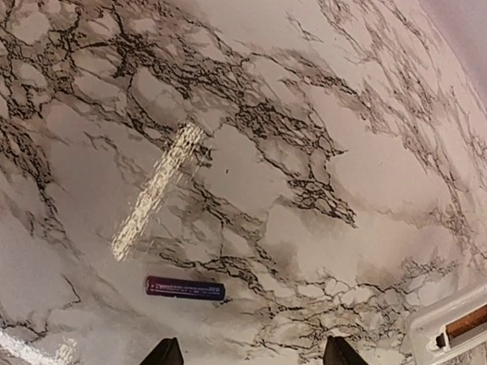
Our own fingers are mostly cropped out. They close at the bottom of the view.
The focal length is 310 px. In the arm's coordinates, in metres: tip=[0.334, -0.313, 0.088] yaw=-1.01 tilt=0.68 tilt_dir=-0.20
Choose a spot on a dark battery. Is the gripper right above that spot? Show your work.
Dark battery: at (185, 288)
Where the gripper would land: (183, 297)
Gap right in the image ≈ 0.002 m
Gap up in the image ≈ 0.005 m
Image right, in the arm's axes = (cos(yaw), sin(yaw)) = (cos(-1.01), sin(-1.01)) = (0.532, -0.847)
Image up, in the arm's axes = (-sin(yaw), cos(yaw)) = (0.847, 0.532)
Move = gap right × image right + gap up × image up = 0.002 × (0.532, -0.847) + 0.005 × (0.847, 0.532) = (0.005, 0.001) m
New position = tip + move = (0.334, -0.313) + (0.005, 0.001) = (0.339, -0.312) m
Length of the move = √(0.005² + 0.001²) = 0.005 m
Lined up (within 0.02 m)? 0.005 < 0.02, so yes
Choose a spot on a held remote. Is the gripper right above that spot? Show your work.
Held remote: at (470, 320)
Where the gripper would land: (183, 297)
Gap right in the image ≈ 0.186 m
Gap up in the image ≈ -0.042 m
Image right, in the arm's axes = (cos(yaw), sin(yaw)) = (cos(-1.01), sin(-1.01)) = (0.532, -0.847)
Image up, in the arm's axes = (-sin(yaw), cos(yaw)) = (0.847, 0.532)
Move = gap right × image right + gap up × image up = 0.186 × (0.532, -0.847) + (-0.042) × (0.847, 0.532) = (0.063, -0.180) m
New position = tip + move = (0.334, -0.313) + (0.063, -0.180) = (0.397, -0.493) m
Length of the move = √(0.063² + (-0.180)²) = 0.191 m
Lined up (within 0.02 m)? 0.191 ≥ 0.02, so no
